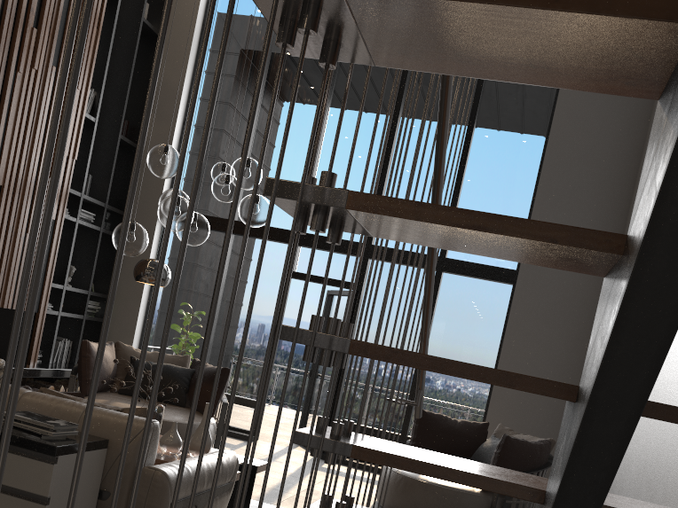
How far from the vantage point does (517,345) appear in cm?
832

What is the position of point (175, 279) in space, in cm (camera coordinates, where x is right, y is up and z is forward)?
(-17, -3, 82)

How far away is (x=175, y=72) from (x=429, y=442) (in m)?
5.45

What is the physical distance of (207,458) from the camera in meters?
3.80

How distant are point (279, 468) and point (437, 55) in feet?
22.1

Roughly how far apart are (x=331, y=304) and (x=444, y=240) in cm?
841

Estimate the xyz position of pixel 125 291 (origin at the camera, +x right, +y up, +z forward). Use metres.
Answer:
(-2.59, -0.45, 9.44)

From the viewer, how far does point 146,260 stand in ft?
21.8

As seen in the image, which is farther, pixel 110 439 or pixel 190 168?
pixel 190 168

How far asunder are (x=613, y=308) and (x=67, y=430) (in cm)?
266

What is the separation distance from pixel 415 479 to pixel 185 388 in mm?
2510

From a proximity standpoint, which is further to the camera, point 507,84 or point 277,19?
point 507,84

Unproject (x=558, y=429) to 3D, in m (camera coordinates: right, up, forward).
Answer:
(2.33, -1.85, 8.08)

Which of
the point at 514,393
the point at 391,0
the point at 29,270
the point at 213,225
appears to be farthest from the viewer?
the point at 213,225

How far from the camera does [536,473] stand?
627 cm

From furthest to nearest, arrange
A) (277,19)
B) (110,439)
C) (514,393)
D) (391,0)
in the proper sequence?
1. (514,393)
2. (110,439)
3. (277,19)
4. (391,0)

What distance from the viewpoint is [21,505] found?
9.59ft

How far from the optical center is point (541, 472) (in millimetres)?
6349

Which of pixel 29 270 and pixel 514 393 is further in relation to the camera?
pixel 514 393

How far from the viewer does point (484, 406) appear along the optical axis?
336 inches

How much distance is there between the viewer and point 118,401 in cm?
684

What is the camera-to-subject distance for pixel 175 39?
9.79 metres

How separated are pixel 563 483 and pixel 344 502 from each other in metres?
0.81
